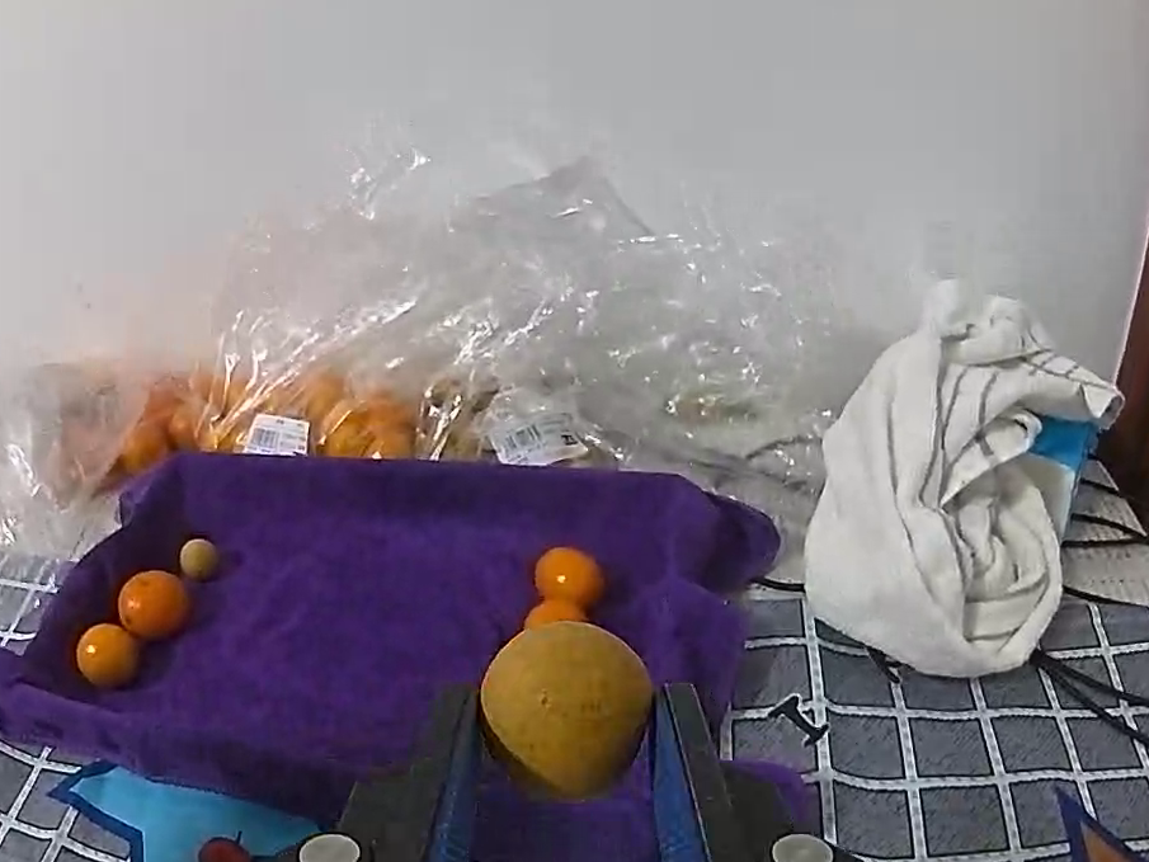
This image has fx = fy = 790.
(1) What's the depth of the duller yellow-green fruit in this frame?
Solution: Approx. 11.2cm.
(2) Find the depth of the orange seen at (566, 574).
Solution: Approx. 37.9cm.
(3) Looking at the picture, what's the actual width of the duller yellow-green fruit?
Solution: Approx. 2.6cm.
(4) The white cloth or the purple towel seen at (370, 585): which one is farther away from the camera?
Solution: The purple towel.
